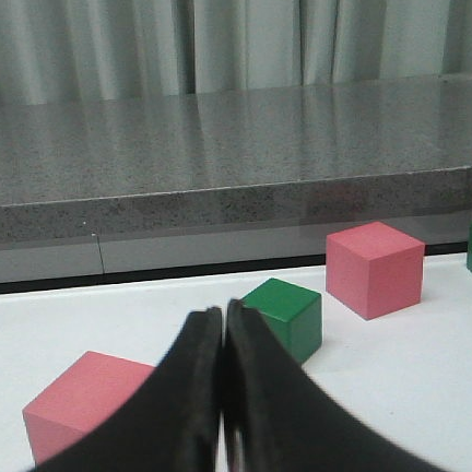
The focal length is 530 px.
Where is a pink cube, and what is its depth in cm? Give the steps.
Position in the image: (373, 260)
Edges: (326, 268), (422, 272)
Size in the image = sqrt((422 - 326)^2 + (272 - 268)^2) = 96 px
True size: about 8.3 cm
Depth = focal length * true size / size in the image = 530 * 8.3 / 96 = 45.8 cm
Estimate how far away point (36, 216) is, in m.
0.531
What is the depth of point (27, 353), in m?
0.463
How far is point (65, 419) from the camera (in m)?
0.294
